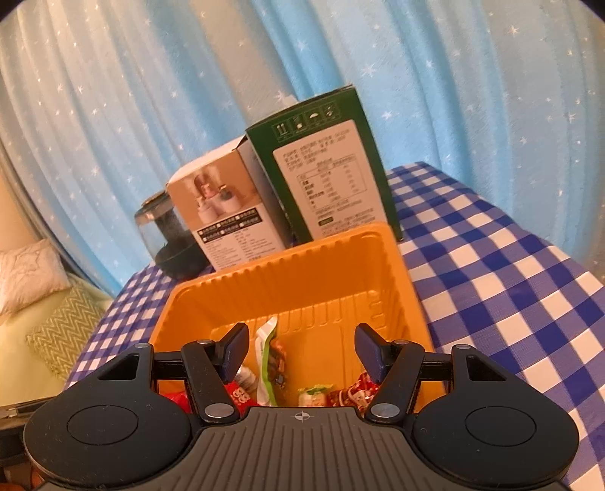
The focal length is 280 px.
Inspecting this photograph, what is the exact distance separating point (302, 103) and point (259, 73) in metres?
0.297

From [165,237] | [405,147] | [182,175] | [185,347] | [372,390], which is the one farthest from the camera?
[405,147]

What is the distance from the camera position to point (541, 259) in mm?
221

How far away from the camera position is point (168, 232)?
0.488 metres

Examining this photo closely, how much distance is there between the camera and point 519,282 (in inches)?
8.62

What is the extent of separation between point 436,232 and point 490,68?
435 mm

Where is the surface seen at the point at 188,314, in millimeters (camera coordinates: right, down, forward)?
(-141, 66, 329)

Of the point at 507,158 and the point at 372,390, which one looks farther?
the point at 507,158

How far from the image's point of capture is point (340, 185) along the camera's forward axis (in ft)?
1.013

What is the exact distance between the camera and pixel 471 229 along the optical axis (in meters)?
0.308

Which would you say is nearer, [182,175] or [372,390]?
[372,390]

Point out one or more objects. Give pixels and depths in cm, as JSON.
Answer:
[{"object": "yellow-green packet", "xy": [314, 395], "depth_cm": 21.7}]

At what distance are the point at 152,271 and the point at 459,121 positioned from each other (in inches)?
32.20

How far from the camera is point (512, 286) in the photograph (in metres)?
0.221

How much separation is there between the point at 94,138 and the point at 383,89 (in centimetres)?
87.4

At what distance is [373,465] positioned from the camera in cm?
4.0

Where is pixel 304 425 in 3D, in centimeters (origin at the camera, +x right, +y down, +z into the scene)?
(0.1, 3.5, 5.2)

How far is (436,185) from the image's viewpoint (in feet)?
1.408
